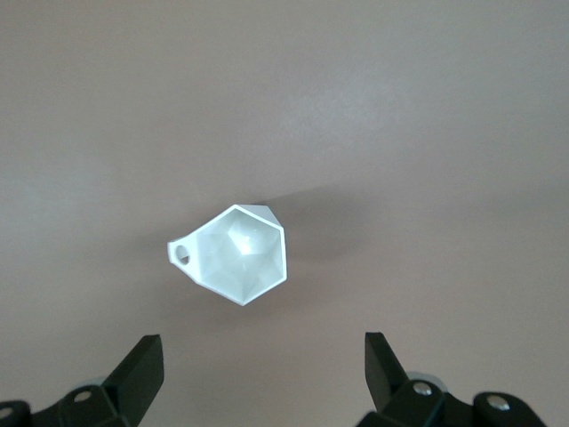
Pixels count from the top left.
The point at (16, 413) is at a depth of 9.6 centimetres.
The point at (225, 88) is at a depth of 36.5 centimetres.
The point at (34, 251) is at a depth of 40.1 centimetres.
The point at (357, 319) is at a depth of 40.0 centimetres.
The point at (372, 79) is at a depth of 35.8 centimetres.
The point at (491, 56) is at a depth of 34.6 centimetres.
